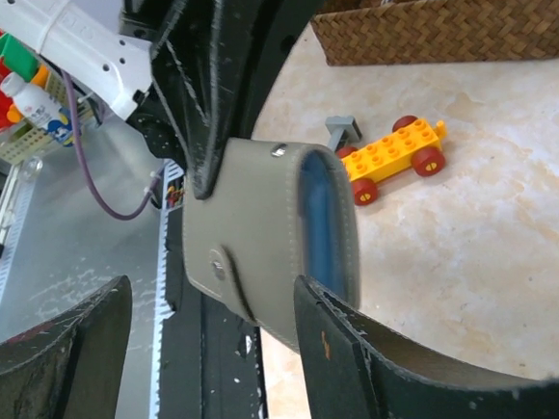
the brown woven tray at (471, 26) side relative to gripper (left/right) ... right
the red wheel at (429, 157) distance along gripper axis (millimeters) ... 208
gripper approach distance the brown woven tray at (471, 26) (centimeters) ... 31.6
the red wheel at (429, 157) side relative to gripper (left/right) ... right
